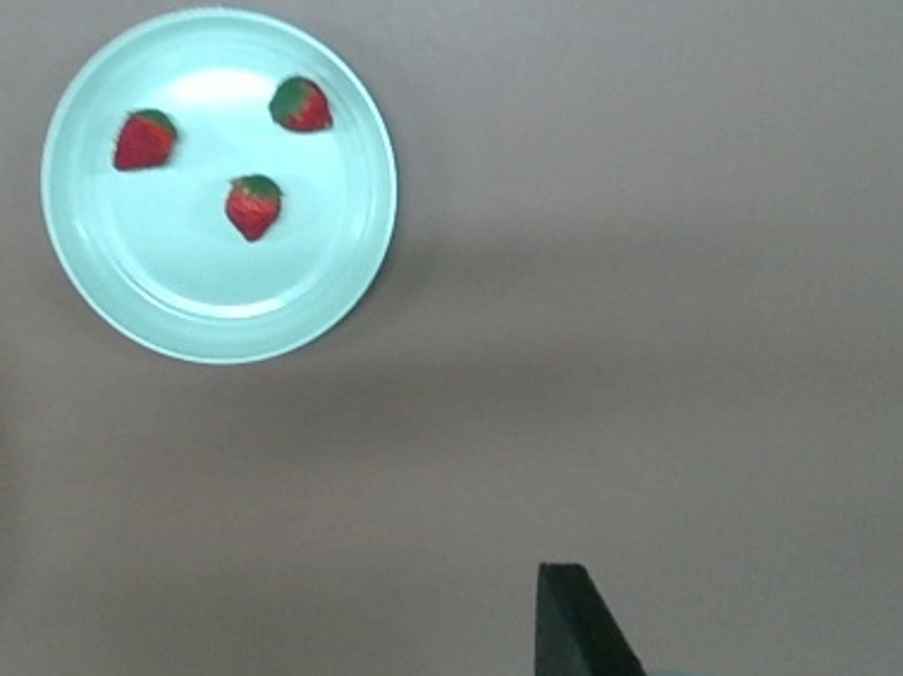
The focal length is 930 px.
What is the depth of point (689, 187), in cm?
52.1
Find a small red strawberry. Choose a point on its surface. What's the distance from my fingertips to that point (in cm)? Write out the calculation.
Where the fingertips would meet: at (267, 582), depth ≈ 16.4 cm
Small red strawberry: at (252, 209), depth ≈ 50.7 cm
Ahead = object depth - fingertip depth = 50.7 - 16.4 = 34.3 cm
Right of the fingertips ≈ -3.0 cm
Down from the fingertips ≈ -7.5 cm
Distance = √(ahead² + right² + down²) = √(34.3² + (-3.0)² + (-7.5)²) = 35.2 cm
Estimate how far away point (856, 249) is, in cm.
52.2
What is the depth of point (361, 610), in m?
0.569
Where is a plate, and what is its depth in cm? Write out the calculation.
Location: (144, 240)
Edge pixels: (41, 186), (395, 186)
Apparent size = 395 - 41 = 354 px
Real size ≈ 19.8 cm
Depth = focal length · real size / apparent size = 930 · 19.8 / 354 = 52.0 cm
